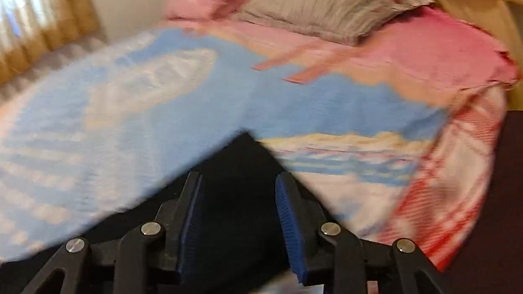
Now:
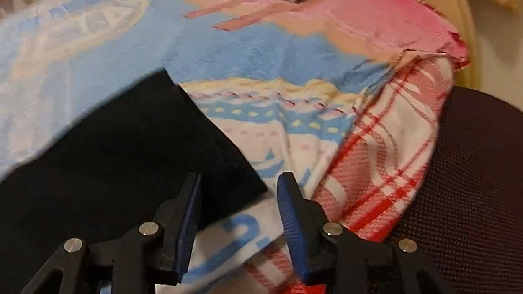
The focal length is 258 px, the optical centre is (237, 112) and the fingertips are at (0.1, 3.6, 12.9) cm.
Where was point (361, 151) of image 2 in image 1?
[425, 193]
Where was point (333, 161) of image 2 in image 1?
[399, 204]
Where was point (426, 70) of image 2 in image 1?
[479, 105]
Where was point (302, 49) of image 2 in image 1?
[370, 100]
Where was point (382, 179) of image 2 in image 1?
[443, 215]
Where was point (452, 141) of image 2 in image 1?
[505, 169]
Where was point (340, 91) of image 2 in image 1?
[406, 140]
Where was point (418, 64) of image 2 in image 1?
[472, 100]
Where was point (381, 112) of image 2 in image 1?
[441, 156]
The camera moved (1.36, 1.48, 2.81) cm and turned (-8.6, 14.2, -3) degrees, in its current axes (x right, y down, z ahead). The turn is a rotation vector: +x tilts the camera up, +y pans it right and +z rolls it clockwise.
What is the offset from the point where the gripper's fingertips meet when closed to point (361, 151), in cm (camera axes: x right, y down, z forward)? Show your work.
In image 1: (425, 193)
Lens distortion: too large to triangulate
Estimated depth ≈ 13.9 cm
Right of the camera ≈ 7.4 cm
Down from the camera ≈ 2.3 cm
From the fingertips = (right, down, depth) − fingertips = (7.4, 2.3, 13.9) − (0.1, 3.6, 12.9) = (7.3, -1.3, 1.0) cm
Would the fingertips close on that exact spot? no
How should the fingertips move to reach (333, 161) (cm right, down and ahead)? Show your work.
In image 1: (399, 204)
Lens distortion: too large to triangulate
Estimated depth ≈ 13.4 cm
Right of the camera ≈ 5.3 cm
Down from the camera ≈ 2.7 cm
From the fingertips = (right, down, depth) − fingertips = (5.3, 2.7, 13.4) − (0.1, 3.6, 12.9) = (5.2, -0.9, 0.5) cm
Would the fingertips close on that exact spot? no
